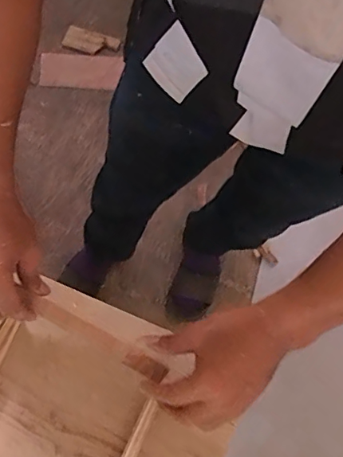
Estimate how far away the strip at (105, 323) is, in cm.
53.3
